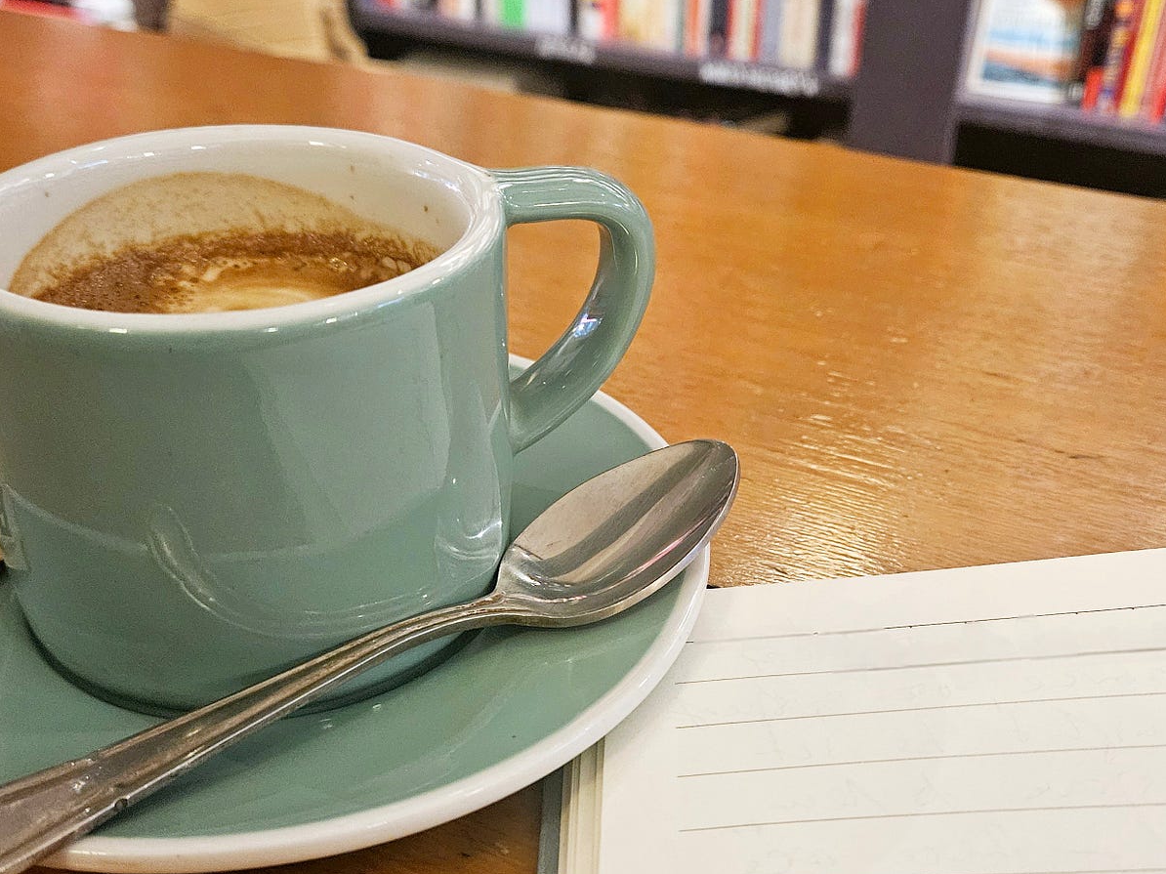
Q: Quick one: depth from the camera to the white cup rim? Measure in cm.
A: 25.7 cm
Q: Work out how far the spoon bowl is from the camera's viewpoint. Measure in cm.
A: 25.6 cm
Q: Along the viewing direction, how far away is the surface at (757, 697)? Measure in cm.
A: 24.7 cm
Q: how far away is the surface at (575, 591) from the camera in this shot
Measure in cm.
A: 25.0 cm
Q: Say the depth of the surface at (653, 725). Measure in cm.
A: 24.5 cm
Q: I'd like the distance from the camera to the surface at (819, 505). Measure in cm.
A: 28.1 cm
